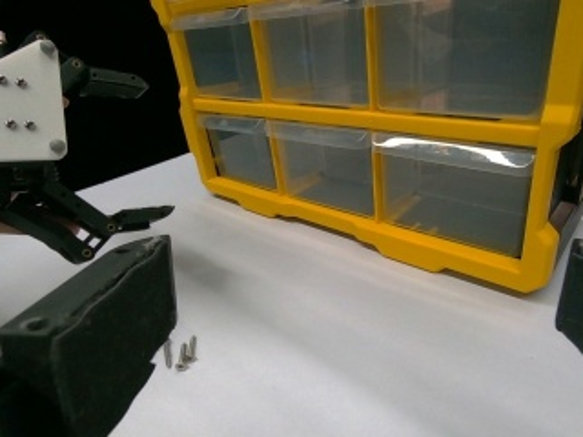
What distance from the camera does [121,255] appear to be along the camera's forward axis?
83 mm

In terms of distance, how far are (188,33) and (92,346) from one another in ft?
1.38

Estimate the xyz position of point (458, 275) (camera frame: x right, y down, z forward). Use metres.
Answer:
(0.127, 0.044, 0.292)

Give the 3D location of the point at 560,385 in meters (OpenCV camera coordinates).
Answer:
(0.142, 0.088, 0.197)

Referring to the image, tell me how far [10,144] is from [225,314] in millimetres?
171

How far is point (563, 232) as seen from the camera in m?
0.26

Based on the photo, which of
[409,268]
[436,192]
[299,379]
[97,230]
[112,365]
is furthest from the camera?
[409,268]

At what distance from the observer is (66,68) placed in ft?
0.89

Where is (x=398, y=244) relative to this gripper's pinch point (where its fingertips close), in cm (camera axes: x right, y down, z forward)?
(6.8, 1.5, 20.3)

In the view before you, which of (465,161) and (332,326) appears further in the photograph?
(332,326)

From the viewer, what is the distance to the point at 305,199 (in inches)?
15.63

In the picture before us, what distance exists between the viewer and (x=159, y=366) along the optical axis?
0.870 ft

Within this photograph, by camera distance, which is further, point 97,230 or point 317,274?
point 317,274

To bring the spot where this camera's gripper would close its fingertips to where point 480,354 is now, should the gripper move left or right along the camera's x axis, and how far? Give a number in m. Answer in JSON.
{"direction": "right", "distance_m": 0.093}

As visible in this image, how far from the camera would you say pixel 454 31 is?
232 millimetres

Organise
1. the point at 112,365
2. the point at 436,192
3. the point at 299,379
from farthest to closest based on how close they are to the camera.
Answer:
the point at 436,192
the point at 299,379
the point at 112,365

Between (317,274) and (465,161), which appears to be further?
(317,274)

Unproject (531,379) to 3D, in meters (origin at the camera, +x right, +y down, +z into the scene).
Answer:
(0.130, 0.088, 0.203)

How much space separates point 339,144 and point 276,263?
0.12 m

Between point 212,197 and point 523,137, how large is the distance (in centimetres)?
37.4

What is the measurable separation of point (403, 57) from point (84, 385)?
26.4 cm

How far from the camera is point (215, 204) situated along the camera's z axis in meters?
0.49

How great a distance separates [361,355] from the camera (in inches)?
9.51

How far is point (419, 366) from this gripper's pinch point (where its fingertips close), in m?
0.15

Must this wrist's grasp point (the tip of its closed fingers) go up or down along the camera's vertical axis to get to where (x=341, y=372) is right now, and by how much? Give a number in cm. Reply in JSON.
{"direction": "down", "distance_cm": 8.5}

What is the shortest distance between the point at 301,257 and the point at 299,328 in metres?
0.09

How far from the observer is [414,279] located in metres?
0.30
